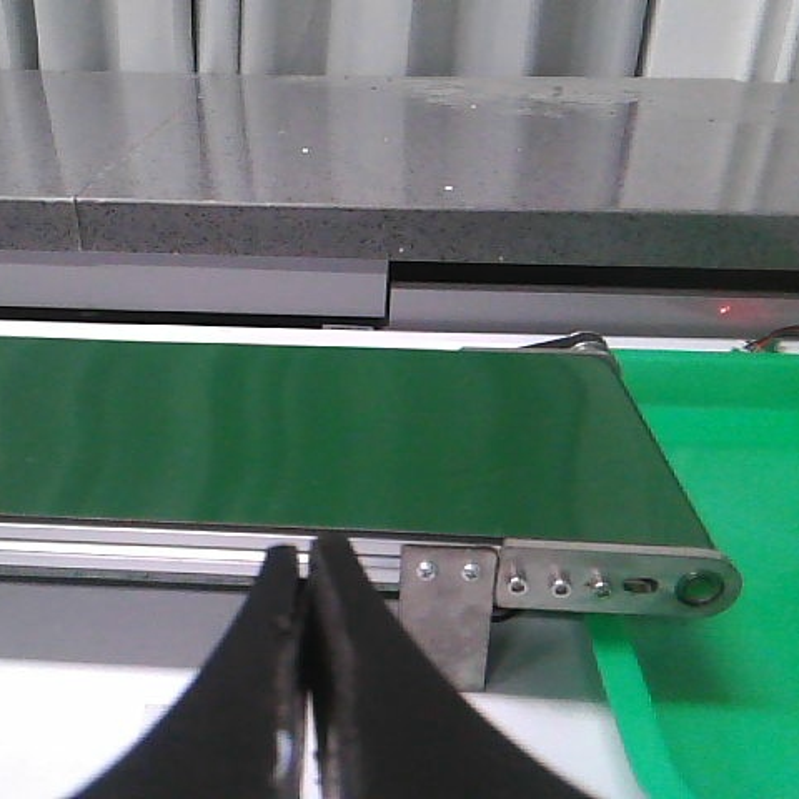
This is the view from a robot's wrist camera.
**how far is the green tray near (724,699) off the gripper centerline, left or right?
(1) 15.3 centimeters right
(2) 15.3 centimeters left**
1

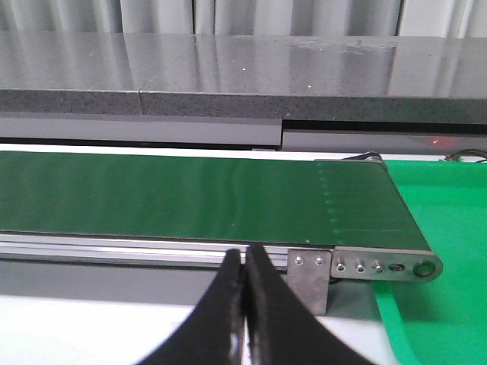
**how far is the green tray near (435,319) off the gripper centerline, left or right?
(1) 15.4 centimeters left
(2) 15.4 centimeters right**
2

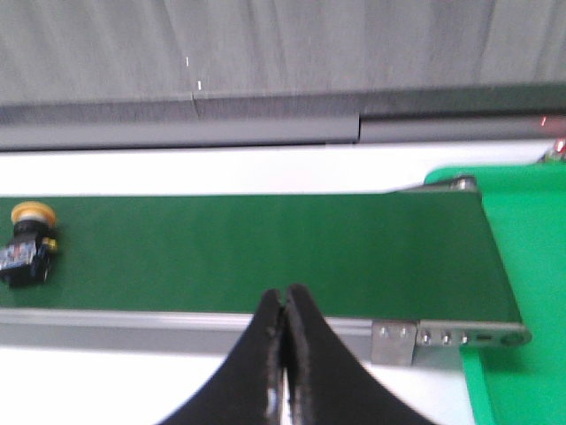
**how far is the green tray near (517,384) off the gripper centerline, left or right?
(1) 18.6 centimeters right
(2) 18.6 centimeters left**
1

